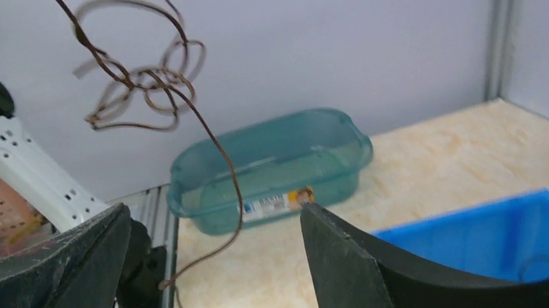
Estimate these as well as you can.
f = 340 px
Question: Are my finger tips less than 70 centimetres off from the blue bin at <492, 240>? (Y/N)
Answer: Y

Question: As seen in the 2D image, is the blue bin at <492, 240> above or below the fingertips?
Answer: below

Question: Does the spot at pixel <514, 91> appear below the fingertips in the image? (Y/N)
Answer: N

